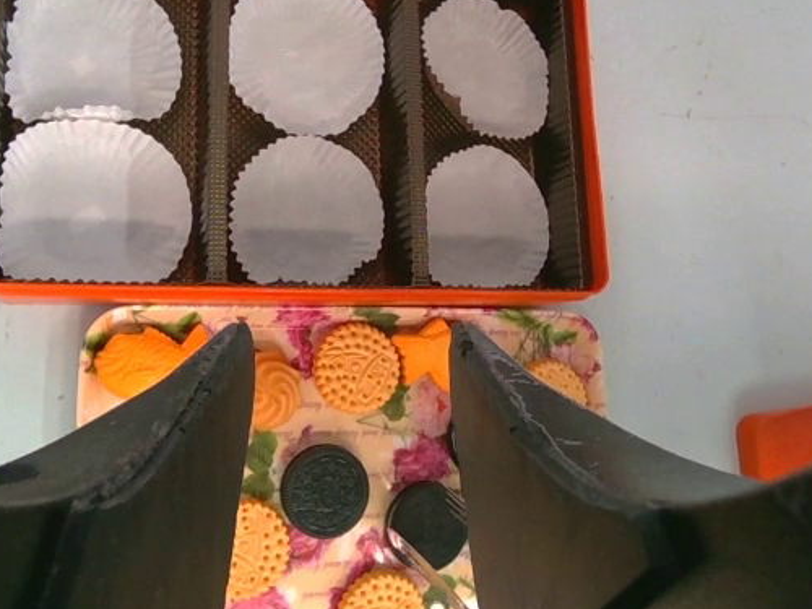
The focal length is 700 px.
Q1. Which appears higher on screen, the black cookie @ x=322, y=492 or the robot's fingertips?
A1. In the 2D image, the robot's fingertips appear higher than the black cookie @ x=322, y=492.

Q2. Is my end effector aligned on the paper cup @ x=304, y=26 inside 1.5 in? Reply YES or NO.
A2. NO

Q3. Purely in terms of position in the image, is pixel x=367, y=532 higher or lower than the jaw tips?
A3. Pixel x=367, y=532 is lower in the image.

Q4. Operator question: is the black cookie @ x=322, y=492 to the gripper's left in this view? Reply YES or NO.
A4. YES

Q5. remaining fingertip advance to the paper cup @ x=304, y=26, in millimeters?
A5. About 266 mm along the axis.

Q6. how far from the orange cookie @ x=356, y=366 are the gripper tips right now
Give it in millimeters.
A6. approx 229 mm

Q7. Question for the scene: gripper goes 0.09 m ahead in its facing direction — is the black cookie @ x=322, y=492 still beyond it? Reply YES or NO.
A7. NO

